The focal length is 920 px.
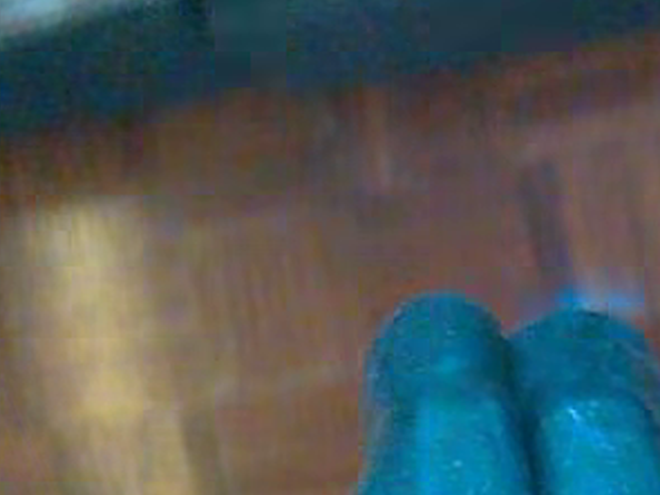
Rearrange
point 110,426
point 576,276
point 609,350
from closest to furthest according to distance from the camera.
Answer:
point 609,350
point 576,276
point 110,426

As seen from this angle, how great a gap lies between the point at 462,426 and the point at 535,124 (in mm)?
593

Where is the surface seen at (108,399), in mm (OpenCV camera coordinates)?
(-171, 118, 713)

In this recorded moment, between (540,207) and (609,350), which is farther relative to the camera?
(540,207)

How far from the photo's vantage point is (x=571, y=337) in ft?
0.279

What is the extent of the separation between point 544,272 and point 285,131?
0.706 ft

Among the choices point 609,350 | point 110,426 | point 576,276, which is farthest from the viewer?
point 110,426

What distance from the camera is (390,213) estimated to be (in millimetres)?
662

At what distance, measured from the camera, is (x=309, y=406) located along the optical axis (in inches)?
26.90

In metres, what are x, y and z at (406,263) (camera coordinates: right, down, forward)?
(0.055, 0.011, 0.663)

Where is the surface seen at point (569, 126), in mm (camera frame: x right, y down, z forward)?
(169, -86, 631)

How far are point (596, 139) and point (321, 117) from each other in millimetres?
199

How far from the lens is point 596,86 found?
0.624 meters

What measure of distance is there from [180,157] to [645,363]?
627mm

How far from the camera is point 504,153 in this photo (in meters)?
0.641

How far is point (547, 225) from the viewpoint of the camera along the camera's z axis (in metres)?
0.639

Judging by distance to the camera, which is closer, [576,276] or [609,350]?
[609,350]

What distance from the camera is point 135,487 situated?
2.342ft

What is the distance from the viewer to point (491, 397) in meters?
0.074

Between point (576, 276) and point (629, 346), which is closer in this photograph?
point (629, 346)

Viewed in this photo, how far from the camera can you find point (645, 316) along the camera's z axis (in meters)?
0.627

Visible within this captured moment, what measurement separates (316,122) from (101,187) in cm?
17.1

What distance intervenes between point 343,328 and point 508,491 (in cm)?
61.5
